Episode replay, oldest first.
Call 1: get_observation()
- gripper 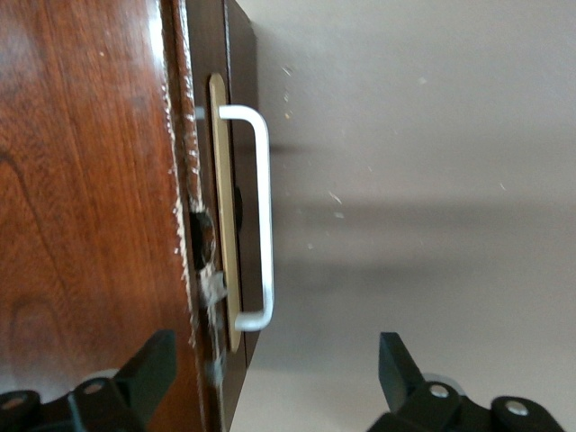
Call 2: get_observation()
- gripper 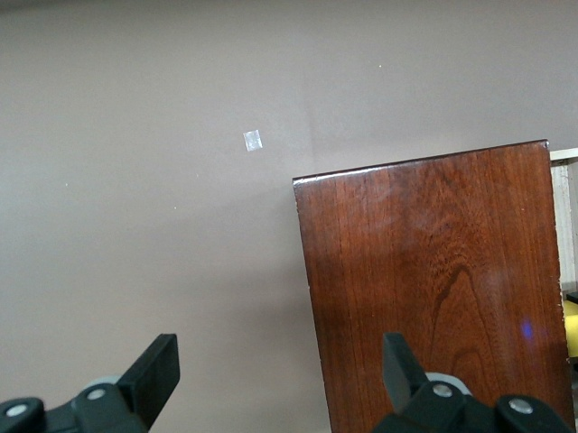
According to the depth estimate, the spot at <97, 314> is 59 centimetres from the camera.
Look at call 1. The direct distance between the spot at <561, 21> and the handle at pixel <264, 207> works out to 34 centimetres.
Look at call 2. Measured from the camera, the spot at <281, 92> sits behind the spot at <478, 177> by 20 centimetres.
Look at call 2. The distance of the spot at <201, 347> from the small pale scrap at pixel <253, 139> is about 36 centimetres.
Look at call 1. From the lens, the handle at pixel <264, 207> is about 25 centimetres away.
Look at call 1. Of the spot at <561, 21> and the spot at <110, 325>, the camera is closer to the spot at <110, 325>.
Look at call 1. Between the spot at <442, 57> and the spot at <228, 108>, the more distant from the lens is the spot at <442, 57>.
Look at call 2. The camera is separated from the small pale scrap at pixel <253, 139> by 56 centimetres.
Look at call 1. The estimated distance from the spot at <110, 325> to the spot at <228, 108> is 16 centimetres.
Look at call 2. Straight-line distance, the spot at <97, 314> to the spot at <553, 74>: 83 centimetres.
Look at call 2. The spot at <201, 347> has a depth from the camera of 59 centimetres.
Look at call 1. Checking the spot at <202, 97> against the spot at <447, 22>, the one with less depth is the spot at <202, 97>.
